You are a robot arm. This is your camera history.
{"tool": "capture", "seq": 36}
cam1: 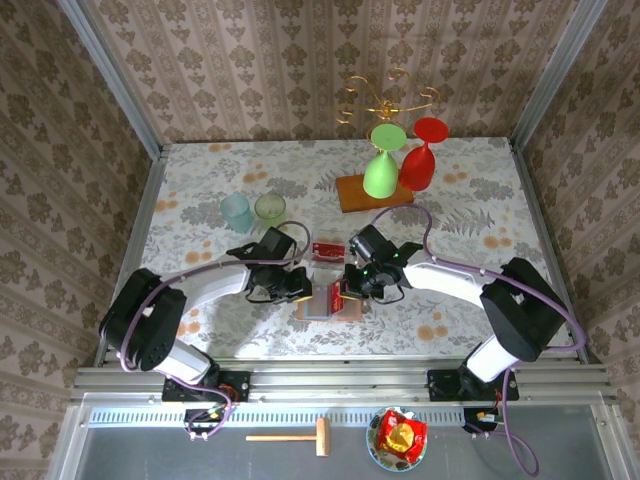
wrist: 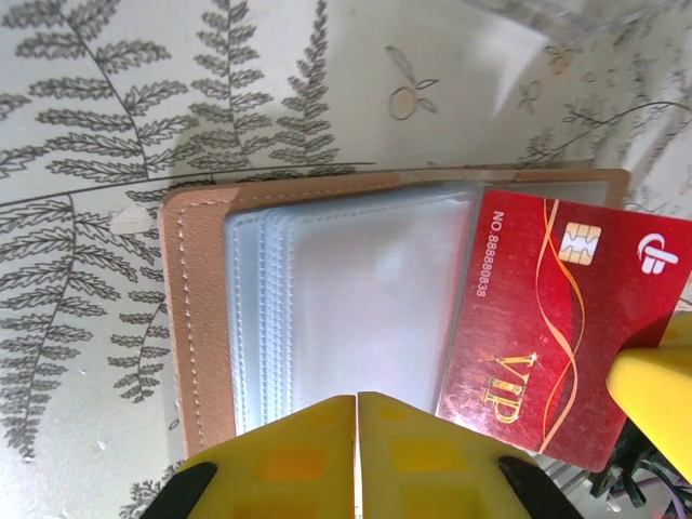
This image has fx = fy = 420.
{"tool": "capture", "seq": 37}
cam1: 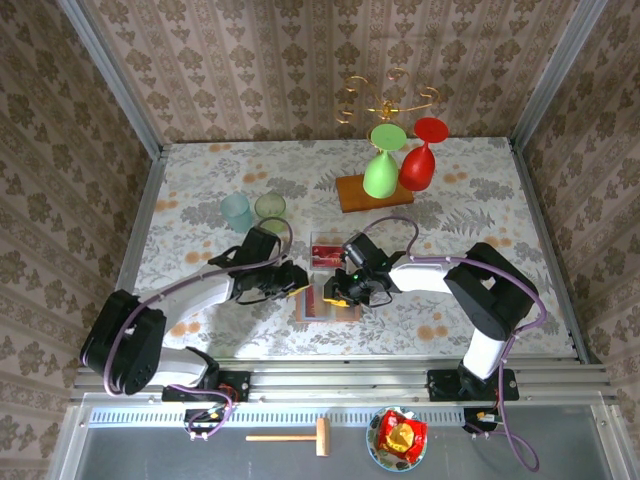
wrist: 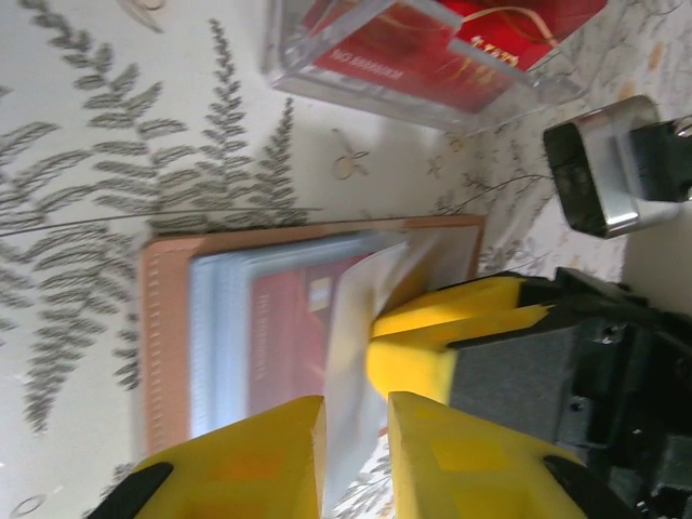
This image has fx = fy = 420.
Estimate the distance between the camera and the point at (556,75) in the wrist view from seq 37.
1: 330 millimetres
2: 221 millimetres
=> 2
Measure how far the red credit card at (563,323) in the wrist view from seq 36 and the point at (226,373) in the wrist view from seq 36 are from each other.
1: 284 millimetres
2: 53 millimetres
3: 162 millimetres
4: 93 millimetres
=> 4
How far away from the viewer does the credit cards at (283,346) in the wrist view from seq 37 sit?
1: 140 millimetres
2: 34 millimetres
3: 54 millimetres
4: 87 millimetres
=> 1
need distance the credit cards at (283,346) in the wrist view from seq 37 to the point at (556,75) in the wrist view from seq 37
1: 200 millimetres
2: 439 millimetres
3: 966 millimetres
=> 1
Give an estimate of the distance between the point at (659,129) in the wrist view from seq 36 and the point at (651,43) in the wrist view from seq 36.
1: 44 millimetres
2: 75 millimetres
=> 1
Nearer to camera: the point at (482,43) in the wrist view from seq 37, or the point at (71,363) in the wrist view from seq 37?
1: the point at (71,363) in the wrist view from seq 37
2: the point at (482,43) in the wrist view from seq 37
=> 1
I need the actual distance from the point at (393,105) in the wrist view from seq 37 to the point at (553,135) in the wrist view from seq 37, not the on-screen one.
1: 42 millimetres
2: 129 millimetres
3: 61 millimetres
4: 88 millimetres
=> 3
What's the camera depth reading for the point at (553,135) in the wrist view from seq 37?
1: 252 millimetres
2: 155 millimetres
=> 2
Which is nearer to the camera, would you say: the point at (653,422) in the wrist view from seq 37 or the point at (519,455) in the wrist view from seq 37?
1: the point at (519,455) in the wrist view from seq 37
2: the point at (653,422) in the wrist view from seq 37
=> 1
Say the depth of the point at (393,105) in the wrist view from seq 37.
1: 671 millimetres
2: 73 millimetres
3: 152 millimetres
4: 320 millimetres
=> 3
